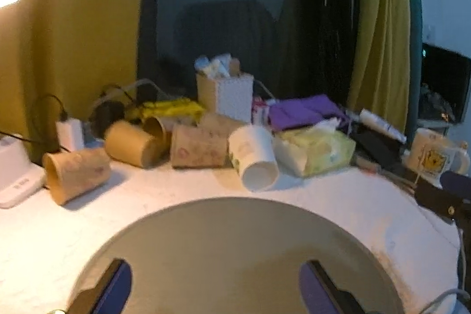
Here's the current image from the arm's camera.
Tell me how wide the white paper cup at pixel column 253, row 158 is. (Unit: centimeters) About 6.0 centimeters.
